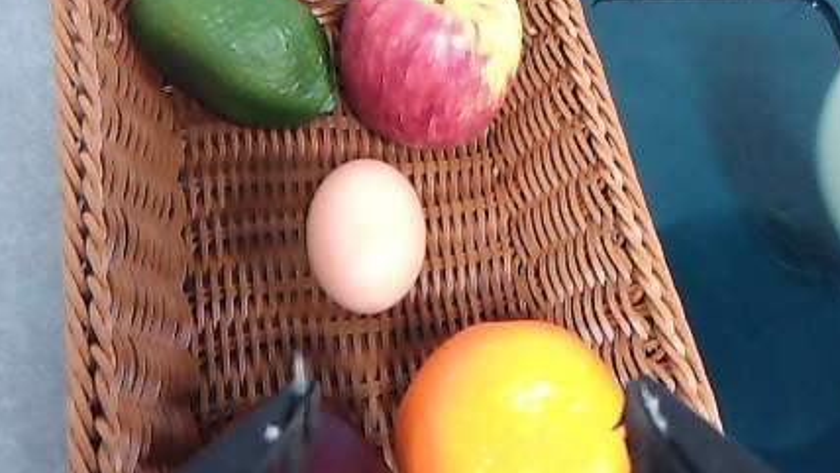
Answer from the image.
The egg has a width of 0.042 m.
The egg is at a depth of 0.314 m.
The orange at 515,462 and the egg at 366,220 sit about 0.099 m from each other.
